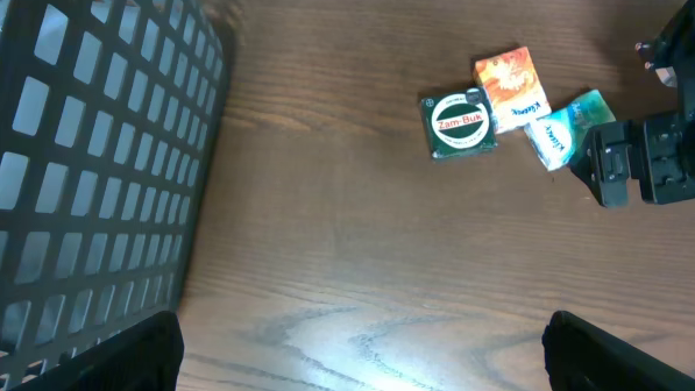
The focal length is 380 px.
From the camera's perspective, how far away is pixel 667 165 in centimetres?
26.5

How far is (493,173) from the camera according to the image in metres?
0.383

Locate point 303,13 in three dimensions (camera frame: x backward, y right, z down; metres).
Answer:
(-0.428, -0.050, -0.205)

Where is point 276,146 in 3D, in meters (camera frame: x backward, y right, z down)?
(-0.409, -0.076, -0.053)

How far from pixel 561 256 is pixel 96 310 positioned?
15.50 inches

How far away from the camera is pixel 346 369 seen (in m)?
0.372

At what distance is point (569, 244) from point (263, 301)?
0.314m

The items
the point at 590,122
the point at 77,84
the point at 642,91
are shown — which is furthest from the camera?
the point at 642,91

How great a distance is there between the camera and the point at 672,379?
0.197 feet

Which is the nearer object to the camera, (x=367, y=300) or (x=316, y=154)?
(x=367, y=300)

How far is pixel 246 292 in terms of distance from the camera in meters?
0.392

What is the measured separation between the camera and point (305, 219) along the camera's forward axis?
1.300ft

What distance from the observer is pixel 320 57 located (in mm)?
418

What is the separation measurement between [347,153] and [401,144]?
5.7 centimetres

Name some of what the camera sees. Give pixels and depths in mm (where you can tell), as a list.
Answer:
- orange packet [510, 87]: 366 mm
- teal Kleenex tissue pack [562, 128]: 350 mm
- round green Zam-Buk tin [461, 125]: 368 mm
- black mesh basket [89, 164]

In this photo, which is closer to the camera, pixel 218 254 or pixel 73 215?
pixel 73 215

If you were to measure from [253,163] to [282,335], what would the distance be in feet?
0.596

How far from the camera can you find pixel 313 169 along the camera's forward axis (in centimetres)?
40.2
